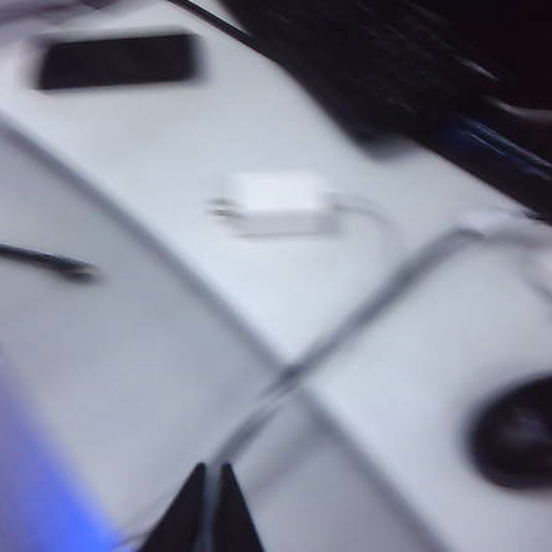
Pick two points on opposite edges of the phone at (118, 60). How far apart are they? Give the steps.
True size ≈ 15.5 cm
Edges: (39, 66), (196, 56)
Size in the image = √((196 − 39)² + (66 − 56)²) = 157 px
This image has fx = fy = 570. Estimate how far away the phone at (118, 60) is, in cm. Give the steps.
Depth = focal length × true size ÷ size in the image = 570 × 15.5 ÷ 157 = 56.3 cm
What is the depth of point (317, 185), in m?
0.439
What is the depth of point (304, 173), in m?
0.442
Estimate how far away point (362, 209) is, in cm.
46.1
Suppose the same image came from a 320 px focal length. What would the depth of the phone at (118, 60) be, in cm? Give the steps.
Depth = focal length × true size ÷ size in the image = 320 × 15.5 ÷ 157 = 31.6 cm
